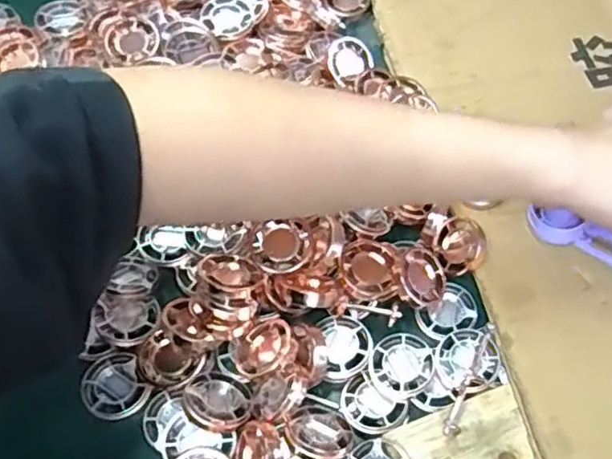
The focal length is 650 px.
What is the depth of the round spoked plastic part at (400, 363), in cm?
38.6
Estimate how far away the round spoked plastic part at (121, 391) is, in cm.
37.9
